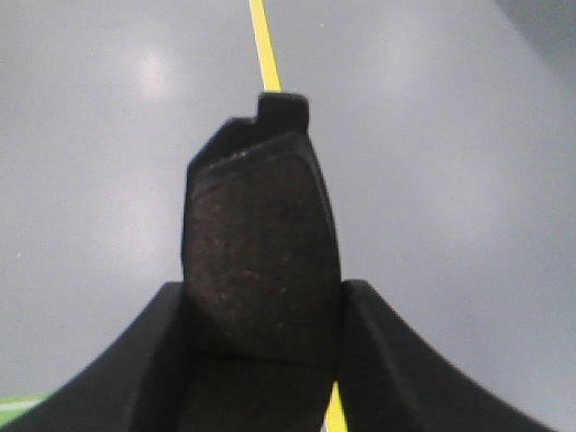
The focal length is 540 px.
Give the depth of the surface at column 134, row 328 relative to the camera. Measure in m.

The depth is 0.11 meters.

distance from camera to the surface at column 500, row 234? Measure in m.

That's 1.42 meters.

What's the straight distance from the surface at column 113, row 46 over to the surface at column 347, row 169? Measure in m.

Around 1.08 meters.

In terms of depth, which comes first from the camera: the surface at column 113, row 46 or the surface at column 222, row 416?

The nearer one is the surface at column 222, row 416.

Find the distance between the surface at column 483, row 58 and the camera. Measure in m.

I'd say 1.97 meters.

